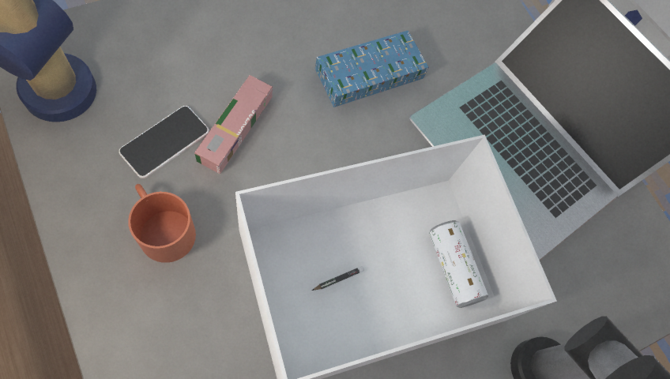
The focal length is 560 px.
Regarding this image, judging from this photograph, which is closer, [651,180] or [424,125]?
[424,125]

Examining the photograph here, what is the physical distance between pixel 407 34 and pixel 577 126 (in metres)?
0.36

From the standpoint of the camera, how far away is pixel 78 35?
101.4cm

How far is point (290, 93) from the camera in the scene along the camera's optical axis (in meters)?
1.02

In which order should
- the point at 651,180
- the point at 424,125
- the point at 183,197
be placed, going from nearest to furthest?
the point at 183,197
the point at 424,125
the point at 651,180

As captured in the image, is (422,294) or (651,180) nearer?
(422,294)

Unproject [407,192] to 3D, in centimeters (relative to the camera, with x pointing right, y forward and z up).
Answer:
(12.6, 97.8, -0.5)

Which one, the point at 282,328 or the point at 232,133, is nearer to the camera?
the point at 282,328

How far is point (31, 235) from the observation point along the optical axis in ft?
3.57

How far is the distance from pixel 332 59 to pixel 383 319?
1.532 feet

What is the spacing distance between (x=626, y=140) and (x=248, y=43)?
0.70m

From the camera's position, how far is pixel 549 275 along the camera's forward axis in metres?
0.96

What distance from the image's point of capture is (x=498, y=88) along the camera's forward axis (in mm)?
1074

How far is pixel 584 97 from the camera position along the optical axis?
101.5cm

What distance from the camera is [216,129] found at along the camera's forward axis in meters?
0.94

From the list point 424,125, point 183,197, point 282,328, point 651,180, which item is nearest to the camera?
point 282,328

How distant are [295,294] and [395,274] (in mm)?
168

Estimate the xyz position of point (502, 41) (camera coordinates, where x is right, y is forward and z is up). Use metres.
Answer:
(0.337, 1.133, 0.299)

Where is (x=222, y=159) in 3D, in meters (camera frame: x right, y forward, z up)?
(-0.184, 0.920, 0.049)

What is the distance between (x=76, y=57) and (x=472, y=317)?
796 mm

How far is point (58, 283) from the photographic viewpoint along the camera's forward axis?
0.85 metres

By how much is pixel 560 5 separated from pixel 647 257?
0.47 meters

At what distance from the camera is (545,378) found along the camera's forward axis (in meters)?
0.83
